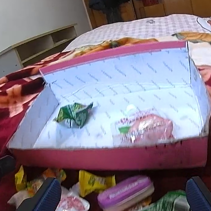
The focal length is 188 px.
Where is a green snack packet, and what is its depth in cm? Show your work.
Location: (75, 113)
Opposite edges: (61, 106), (88, 118)
Apparent size = √((88 − 61)² + (118 − 106)²) = 30 px
True size ≈ 4.7 cm
Depth = focal length × true size ÷ apparent size = 188 × 4.7 ÷ 30 = 29.5 cm
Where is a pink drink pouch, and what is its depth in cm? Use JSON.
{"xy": [143, 128], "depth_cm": 21.0}
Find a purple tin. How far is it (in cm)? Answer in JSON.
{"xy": [125, 193], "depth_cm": 17.5}
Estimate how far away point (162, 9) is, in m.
2.462
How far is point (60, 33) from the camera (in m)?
1.874
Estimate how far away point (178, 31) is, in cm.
76.7
